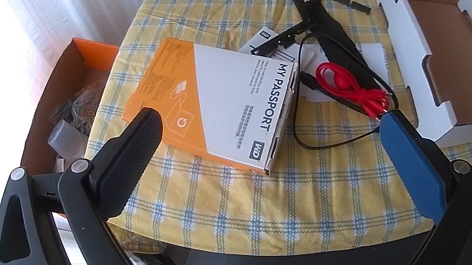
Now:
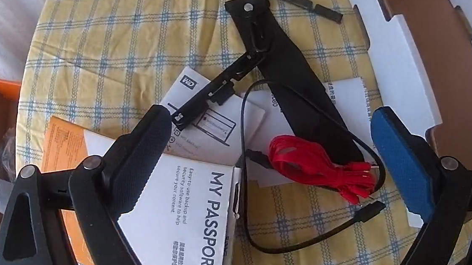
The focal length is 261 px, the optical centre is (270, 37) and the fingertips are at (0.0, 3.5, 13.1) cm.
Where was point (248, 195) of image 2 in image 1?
[298, 105]
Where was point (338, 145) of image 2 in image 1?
[363, 78]
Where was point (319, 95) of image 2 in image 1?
[351, 48]
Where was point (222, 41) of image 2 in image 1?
[288, 17]
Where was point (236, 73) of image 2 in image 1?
[296, 31]
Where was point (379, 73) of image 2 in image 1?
[394, 43]
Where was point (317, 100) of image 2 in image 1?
[350, 49]
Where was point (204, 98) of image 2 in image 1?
[275, 42]
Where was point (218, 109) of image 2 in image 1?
[283, 50]
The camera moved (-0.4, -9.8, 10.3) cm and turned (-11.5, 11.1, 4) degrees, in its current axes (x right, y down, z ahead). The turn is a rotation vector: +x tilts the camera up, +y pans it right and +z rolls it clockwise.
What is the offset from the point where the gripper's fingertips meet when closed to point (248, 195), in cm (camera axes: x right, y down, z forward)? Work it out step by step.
Match in image 1: (298, 105)
Lens distortion: too large to triangulate
Estimated depth: about 16.2 cm
Right of the camera: about -1.6 cm
Down from the camera: about 11.4 cm
From the fingertips = (right, down, depth) - fingertips = (-1.6, 11.4, 16.2) - (0.0, 3.5, 13.1) = (-1.6, 7.9, 3.1) cm
Would closing now pinch that exact spot? no
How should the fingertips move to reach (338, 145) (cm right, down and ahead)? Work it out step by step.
Match in image 1: (363, 78)
Lens distortion: large, but it has little effect on this depth
With the camera's turn undone = (363, 78) rotated by (11.5, -11.1, -4) degrees = (309, 20)
Shift in y = 20 - 145 = -125 px
Pixels from centre = 20 - 37 = -17 px
Depth = (focal length * move down - pixels from centre * move ahead) / shift = (261 * (-9.8) - (-17) * 10.3) / (-125) = (-2557.8 - (-175.1)) / (-125) = -2382.7 / (-125) = 19.1 cm
Right of the camera: about 5.4 cm
Down from the camera: about 8.6 cm
From the fingertips = (right, down, depth) - fingertips = (5.4, 8.6, 19.1) - (0.0, 3.5, 13.1) = (5.4, 5.1, 6.0) cm
Would closing now pinch that exact spot? no
